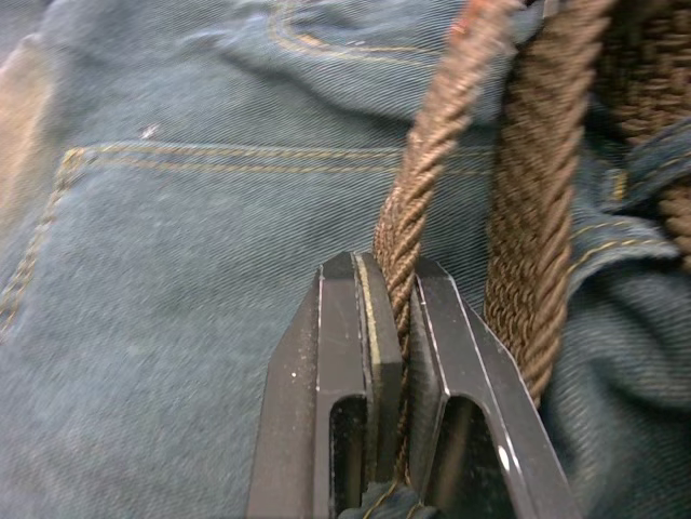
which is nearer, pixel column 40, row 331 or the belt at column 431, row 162 The belt at column 431, row 162 is nearer the lens.
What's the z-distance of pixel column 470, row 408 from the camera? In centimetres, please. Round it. Around 6 cm.
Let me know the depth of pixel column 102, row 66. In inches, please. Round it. The camera is 7 in from pixel column 102, row 66.
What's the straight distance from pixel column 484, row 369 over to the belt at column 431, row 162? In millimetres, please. The distance is about 34 mm.
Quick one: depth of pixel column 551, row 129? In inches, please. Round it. Approximately 4 in.
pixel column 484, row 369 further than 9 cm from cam No.
